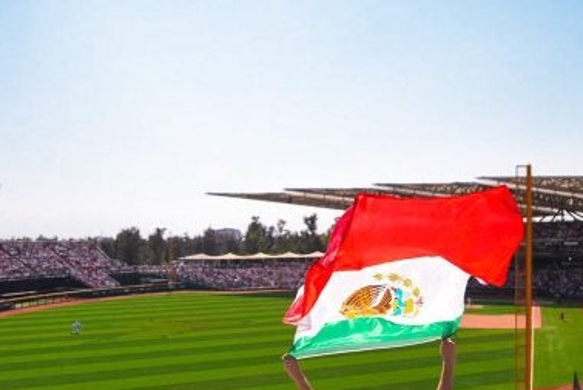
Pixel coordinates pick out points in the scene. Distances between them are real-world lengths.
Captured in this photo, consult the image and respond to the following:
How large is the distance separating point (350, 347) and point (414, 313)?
2.43ft

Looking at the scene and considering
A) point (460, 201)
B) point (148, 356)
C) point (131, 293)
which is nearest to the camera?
point (460, 201)

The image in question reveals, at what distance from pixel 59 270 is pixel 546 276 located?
53.2 meters

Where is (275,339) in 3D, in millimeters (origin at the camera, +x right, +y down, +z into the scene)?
(-966, 8804, 39001)

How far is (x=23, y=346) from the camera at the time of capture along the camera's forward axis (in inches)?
1475

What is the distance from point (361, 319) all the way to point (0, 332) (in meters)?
42.0

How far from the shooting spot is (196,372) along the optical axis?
30271mm

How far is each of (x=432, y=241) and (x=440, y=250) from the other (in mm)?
146

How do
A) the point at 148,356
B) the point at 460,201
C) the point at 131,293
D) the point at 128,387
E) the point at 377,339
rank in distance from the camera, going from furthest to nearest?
1. the point at 131,293
2. the point at 148,356
3. the point at 128,387
4. the point at 460,201
5. the point at 377,339

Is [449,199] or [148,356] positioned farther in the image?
[148,356]

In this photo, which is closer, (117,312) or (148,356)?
(148,356)

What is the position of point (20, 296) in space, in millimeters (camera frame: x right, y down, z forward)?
(-24839, 9471, 59979)

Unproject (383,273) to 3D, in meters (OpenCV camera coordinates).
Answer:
(0.99, 0.86, 7.05)

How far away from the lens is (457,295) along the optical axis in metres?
6.48

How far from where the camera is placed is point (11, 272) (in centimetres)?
6748

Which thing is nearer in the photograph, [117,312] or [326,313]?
[326,313]

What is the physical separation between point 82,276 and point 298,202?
26128 mm

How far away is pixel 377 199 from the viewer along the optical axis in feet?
24.5

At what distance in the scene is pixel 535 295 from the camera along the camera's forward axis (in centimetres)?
6523

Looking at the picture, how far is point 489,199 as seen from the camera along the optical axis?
747cm

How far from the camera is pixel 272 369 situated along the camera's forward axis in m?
30.9

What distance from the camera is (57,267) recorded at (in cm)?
7335

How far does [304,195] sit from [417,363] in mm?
34754
